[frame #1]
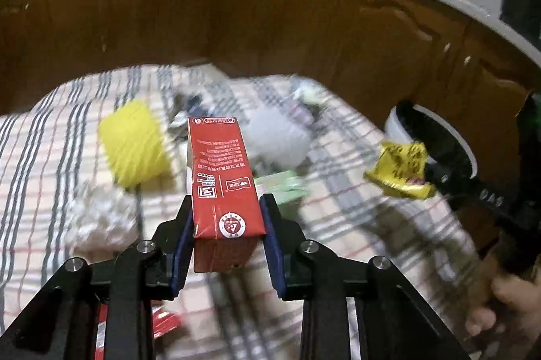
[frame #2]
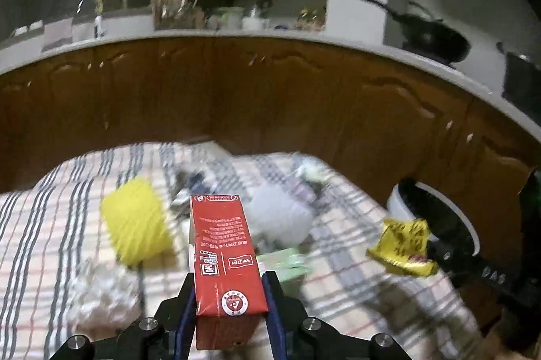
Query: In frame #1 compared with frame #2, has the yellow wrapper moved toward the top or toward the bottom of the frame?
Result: Toward the top
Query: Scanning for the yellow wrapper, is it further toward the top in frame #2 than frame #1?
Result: No
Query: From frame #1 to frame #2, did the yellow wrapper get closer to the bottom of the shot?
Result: Yes
